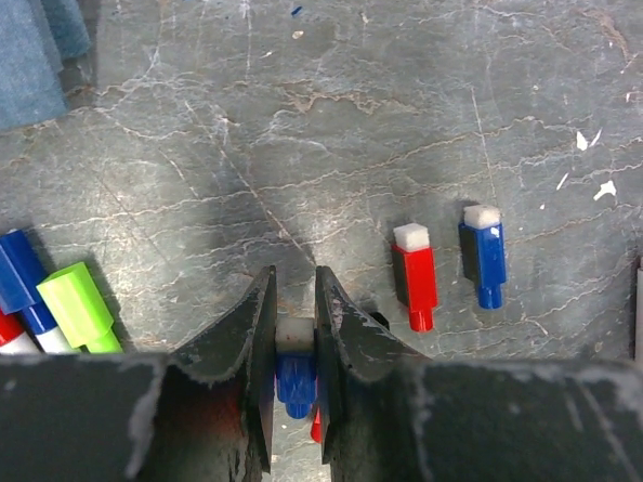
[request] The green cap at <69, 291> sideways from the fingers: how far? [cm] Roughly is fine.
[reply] Left: 7 cm.
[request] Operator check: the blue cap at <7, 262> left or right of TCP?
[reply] Left.
